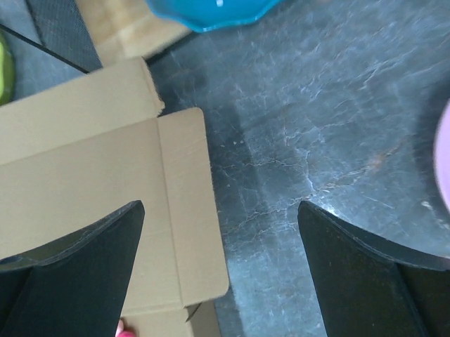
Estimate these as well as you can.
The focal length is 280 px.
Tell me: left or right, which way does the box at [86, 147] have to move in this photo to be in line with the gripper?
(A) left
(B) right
(B) right
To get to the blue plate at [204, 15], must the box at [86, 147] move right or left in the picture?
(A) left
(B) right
(B) right
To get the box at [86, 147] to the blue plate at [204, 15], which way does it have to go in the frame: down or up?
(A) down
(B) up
(B) up
